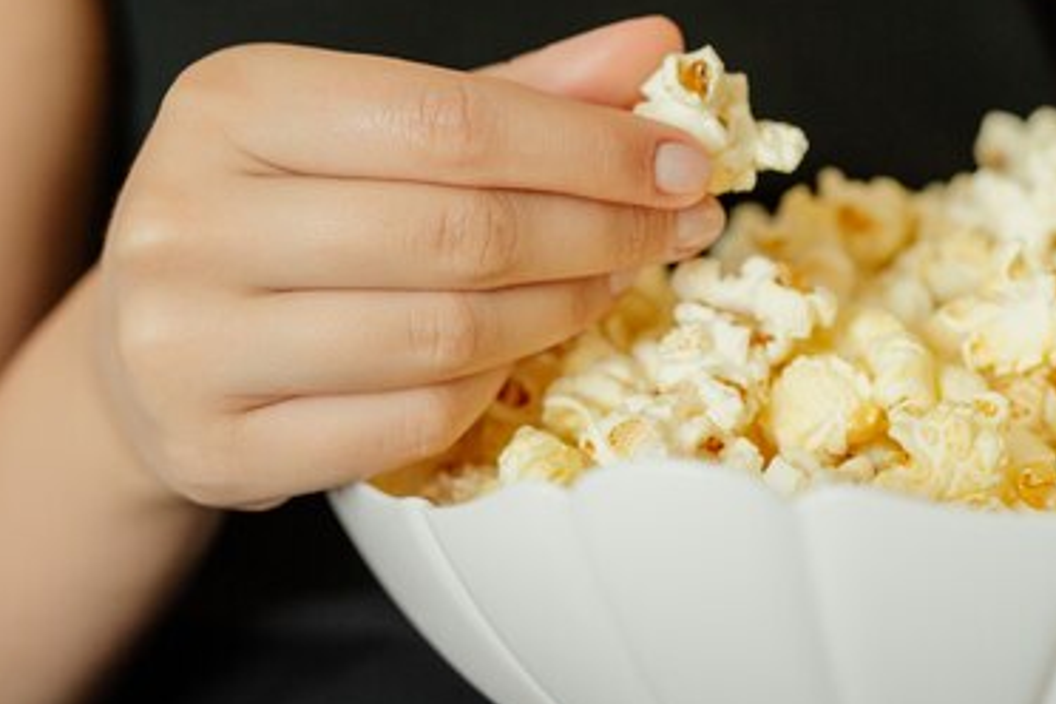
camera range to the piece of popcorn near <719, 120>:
18.3 in
